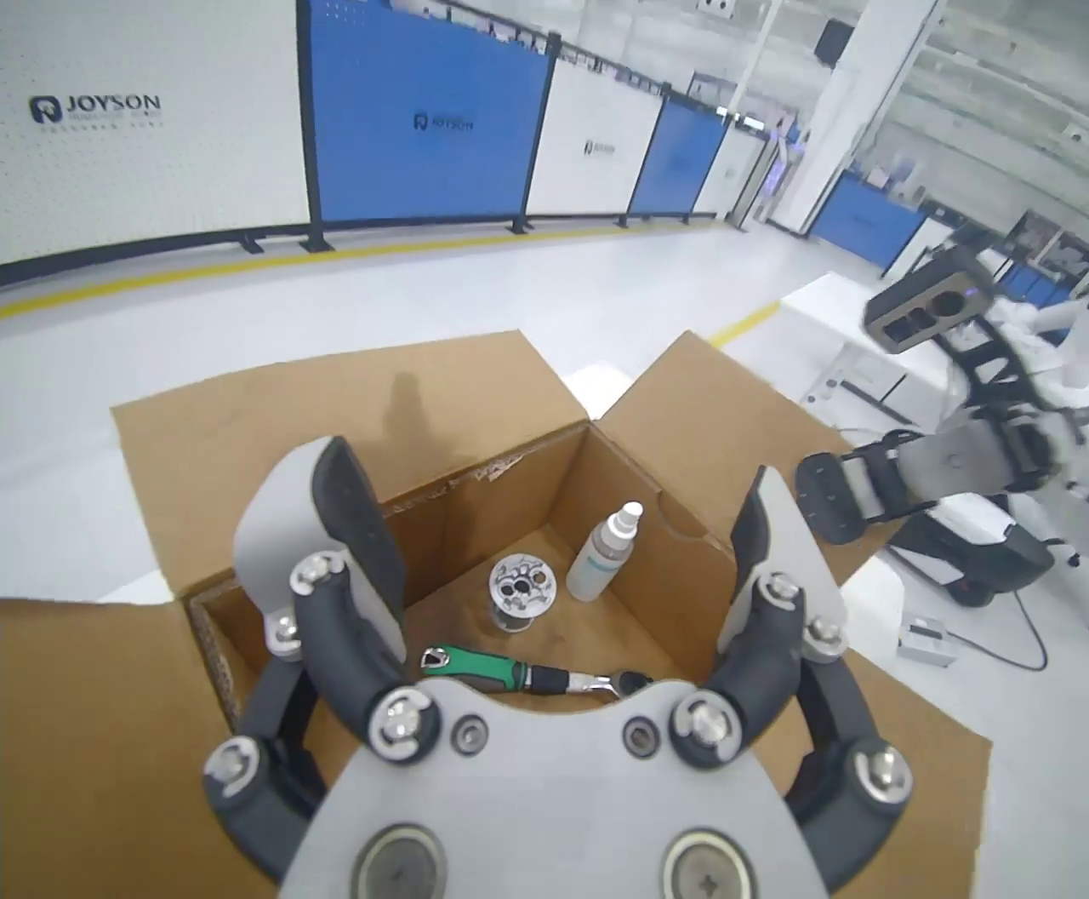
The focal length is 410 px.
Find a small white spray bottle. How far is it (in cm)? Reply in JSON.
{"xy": [601, 553], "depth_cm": 35.3}
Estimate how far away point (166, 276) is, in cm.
156.7
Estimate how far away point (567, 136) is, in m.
2.70
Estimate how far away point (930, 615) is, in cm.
141.3
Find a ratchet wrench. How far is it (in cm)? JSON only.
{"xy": [504, 673], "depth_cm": 32.8}
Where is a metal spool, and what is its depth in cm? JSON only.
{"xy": [520, 589], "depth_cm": 35.2}
